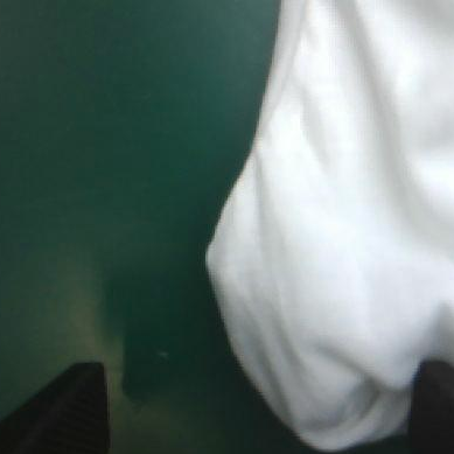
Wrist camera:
Operator: the cloth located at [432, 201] less than 30 mm from the end effector fingertips
Robot: no
